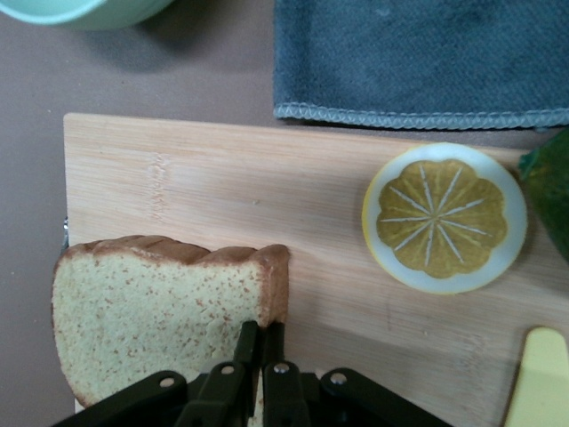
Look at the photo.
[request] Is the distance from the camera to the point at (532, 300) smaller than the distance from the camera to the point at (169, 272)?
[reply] Yes
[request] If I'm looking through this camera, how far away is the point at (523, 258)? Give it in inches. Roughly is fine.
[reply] 5
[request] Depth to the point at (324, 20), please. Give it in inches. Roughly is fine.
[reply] 6
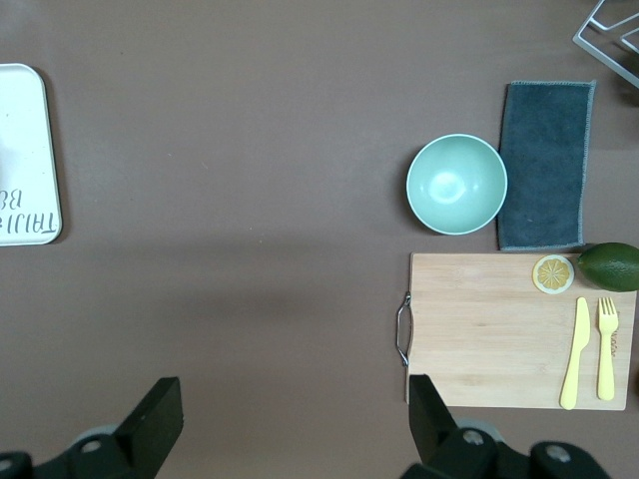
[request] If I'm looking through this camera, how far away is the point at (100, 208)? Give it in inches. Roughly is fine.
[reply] 23
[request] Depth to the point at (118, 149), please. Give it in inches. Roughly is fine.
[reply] 23
